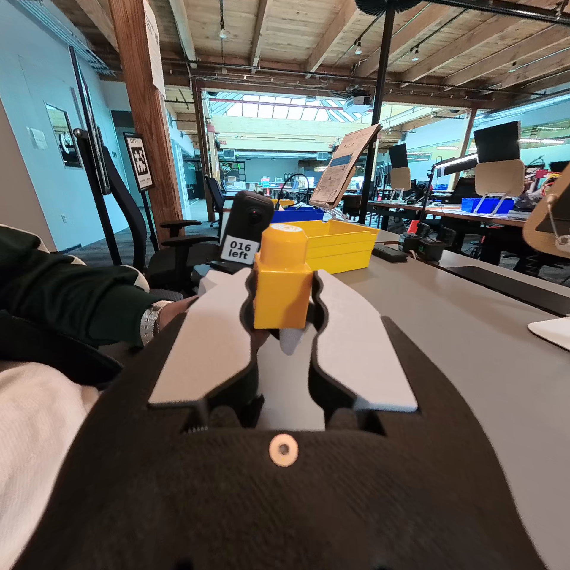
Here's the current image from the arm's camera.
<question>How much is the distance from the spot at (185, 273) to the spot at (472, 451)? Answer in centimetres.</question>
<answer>116.6 cm</answer>
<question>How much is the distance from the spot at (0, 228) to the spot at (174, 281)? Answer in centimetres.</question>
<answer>84.3 cm</answer>
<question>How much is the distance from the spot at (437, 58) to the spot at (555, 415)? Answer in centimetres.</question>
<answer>701.8 cm</answer>
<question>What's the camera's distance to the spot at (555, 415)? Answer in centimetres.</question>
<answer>23.3 cm</answer>
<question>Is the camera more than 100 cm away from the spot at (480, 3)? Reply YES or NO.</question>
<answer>YES</answer>
